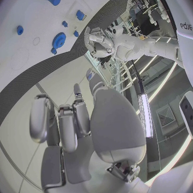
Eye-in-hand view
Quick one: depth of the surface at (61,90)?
About 106.5 centimetres from the camera.

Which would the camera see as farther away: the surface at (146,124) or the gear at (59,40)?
The surface at (146,124) is deeper.

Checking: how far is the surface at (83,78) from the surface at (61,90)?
Around 52.8 centimetres, point to point.

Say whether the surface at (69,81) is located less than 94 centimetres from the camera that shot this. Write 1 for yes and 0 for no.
0

